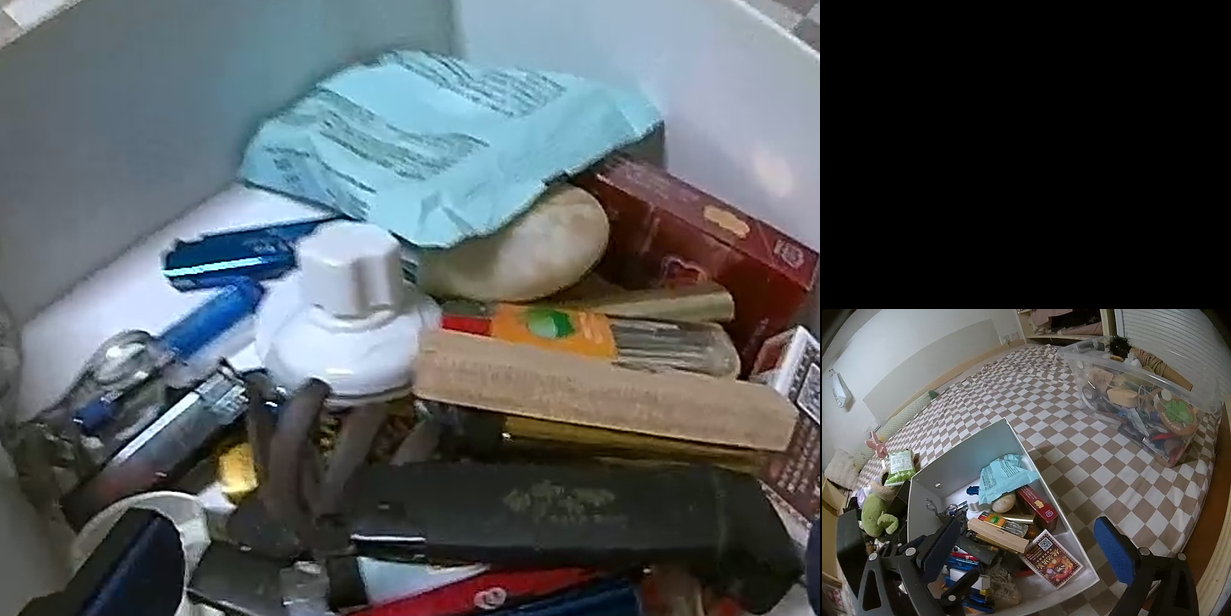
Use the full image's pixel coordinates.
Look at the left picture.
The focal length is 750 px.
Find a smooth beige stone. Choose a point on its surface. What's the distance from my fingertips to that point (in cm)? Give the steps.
Where the fingertips would meet: at (487, 497), depth ≈ 13.1 cm
Smooth beige stone: at (521, 253), depth ≈ 20.7 cm
Forward = object depth - fingertip depth = 20.7 - 13.1 = 7.6 cm
Right of the fingertips ≈ 0.9 cm
Down from the fingertips ≈ -4.9 cm
Straight-line distance = √(forward² + right² + down²) = √(7.6² + 0.9² + (-4.9)²) = 9.1 cm
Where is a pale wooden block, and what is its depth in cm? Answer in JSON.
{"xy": [606, 400], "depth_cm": 17.4}
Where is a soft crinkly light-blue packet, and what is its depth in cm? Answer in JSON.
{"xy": [435, 143], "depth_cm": 23.1}
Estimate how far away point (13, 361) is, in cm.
18.2
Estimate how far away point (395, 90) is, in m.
0.261
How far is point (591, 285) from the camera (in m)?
0.237
